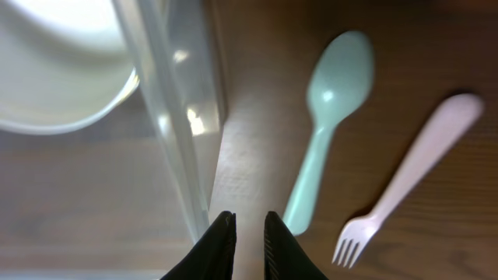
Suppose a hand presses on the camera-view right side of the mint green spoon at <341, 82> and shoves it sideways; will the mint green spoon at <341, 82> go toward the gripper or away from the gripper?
toward the gripper

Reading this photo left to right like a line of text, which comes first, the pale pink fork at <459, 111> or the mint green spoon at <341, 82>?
the mint green spoon

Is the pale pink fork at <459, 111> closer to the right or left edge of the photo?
right

